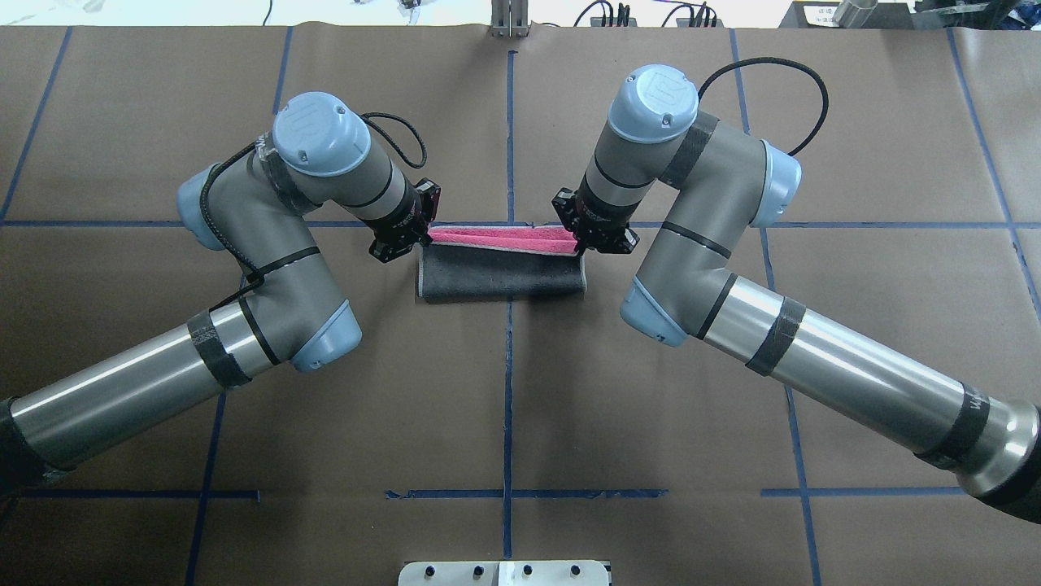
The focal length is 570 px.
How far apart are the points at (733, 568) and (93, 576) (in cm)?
80.8
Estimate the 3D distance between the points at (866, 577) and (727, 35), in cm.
89.1
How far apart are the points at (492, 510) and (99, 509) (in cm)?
51.3
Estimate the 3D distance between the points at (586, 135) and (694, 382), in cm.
44.0
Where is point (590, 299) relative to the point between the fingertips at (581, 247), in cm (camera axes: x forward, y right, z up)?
1.5, 1.6, -7.7
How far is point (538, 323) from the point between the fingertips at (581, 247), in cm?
12.9
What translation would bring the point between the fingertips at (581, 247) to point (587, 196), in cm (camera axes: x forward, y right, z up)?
-16.7, -0.9, 4.6
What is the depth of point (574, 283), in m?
0.846
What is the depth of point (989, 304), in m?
0.857
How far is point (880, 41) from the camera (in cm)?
103.0
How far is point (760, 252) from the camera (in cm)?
88.8
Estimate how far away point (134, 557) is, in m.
0.722
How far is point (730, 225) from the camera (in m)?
0.552
